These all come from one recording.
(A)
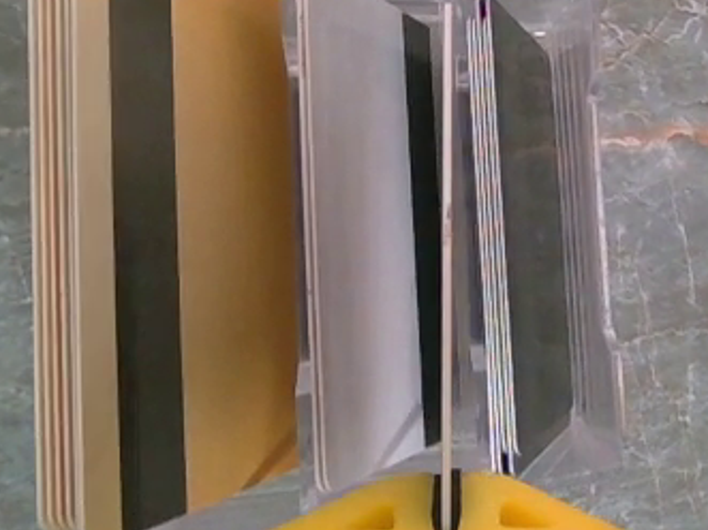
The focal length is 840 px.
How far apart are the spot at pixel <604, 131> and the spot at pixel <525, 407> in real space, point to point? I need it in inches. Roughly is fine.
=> Approximately 4 inches.
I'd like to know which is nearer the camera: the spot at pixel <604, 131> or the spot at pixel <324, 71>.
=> The spot at pixel <324, 71>.
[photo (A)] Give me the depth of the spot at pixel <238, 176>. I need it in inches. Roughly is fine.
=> Approximately 5 inches.
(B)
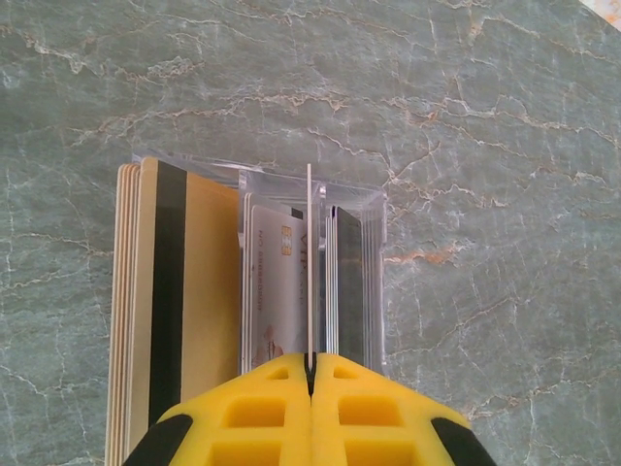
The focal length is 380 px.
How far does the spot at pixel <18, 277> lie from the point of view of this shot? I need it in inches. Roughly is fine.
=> Approximately 6 inches.
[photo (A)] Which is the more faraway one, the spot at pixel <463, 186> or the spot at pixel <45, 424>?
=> The spot at pixel <463, 186>.
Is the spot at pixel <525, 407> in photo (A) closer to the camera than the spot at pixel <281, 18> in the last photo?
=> Yes.
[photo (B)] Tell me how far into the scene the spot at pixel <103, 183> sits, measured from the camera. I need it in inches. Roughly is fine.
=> Approximately 6 inches.
